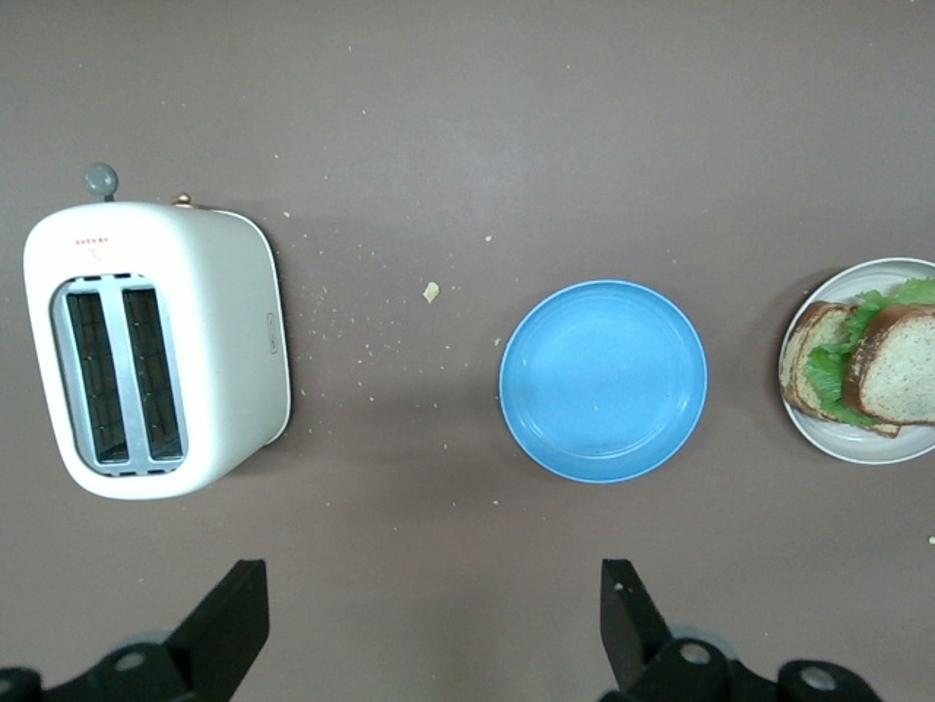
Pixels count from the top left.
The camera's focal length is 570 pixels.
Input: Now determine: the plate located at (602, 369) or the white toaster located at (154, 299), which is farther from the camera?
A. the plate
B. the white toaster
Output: A
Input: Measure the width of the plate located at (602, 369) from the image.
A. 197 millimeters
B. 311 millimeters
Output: A
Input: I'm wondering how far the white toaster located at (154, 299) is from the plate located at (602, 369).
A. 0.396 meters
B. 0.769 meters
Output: A
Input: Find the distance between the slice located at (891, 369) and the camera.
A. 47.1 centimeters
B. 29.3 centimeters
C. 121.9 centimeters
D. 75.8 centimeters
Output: A
